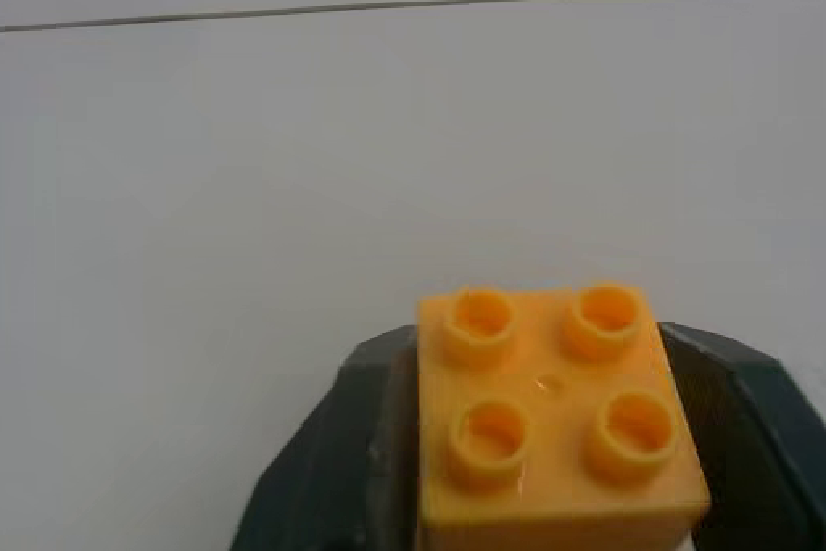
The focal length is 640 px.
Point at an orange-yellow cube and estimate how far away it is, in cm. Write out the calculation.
Pixel: (562, 482)
Opposite edges: (421, 452), (691, 442)
Size in pixels = √((691 - 421)² + (452 - 442)²) = 270 px
True size ≈ 3.2 cm
Depth = focal length × true size / size in pixels = 640 × 3.2 / 270 = 7.6 cm
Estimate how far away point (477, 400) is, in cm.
7.4
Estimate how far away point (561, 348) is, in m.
0.08
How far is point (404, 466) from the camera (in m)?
0.07
